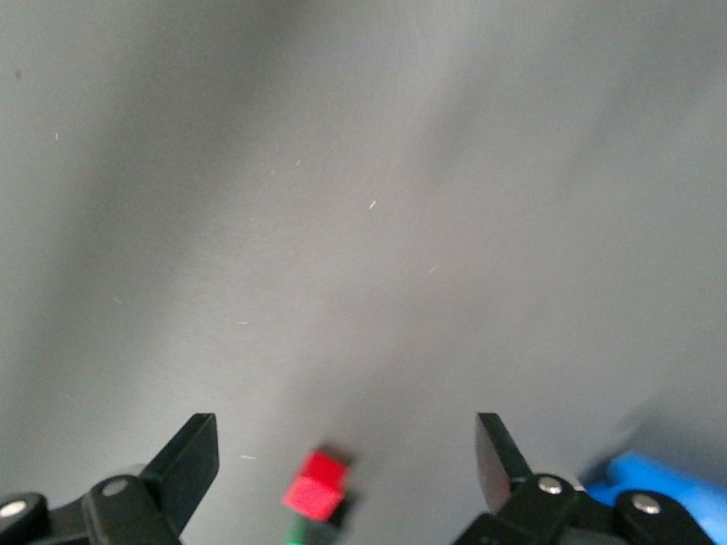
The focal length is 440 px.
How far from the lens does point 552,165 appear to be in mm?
322

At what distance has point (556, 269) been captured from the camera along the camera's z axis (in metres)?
0.34

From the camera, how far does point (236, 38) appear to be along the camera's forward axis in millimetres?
305

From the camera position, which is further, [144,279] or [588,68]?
[144,279]

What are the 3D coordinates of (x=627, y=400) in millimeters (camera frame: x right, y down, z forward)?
(223, 108, 373)

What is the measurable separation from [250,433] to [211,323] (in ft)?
0.36

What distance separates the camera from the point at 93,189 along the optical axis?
337 millimetres

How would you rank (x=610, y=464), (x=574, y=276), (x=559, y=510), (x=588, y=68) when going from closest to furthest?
(x=559, y=510)
(x=588, y=68)
(x=574, y=276)
(x=610, y=464)

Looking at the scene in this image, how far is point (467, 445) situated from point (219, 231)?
0.28 m

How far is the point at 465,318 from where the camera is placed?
35.8 cm

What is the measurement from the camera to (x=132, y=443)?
1.317 feet

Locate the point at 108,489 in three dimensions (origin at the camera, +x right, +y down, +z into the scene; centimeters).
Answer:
(-6.1, 5.1, 10.3)

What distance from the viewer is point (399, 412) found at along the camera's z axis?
0.39 m

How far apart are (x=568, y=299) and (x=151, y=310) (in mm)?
341

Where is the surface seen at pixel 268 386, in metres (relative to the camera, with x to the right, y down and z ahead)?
(-0.086, 0.098, 0.384)

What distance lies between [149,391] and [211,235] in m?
0.16

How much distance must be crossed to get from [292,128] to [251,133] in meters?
0.03

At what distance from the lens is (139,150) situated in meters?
0.33

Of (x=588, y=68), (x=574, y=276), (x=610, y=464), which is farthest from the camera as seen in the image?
(x=610, y=464)

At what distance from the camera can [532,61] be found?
303mm

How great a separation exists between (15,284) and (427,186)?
346 mm

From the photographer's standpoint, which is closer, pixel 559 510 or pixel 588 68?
pixel 559 510

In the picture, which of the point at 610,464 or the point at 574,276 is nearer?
the point at 574,276
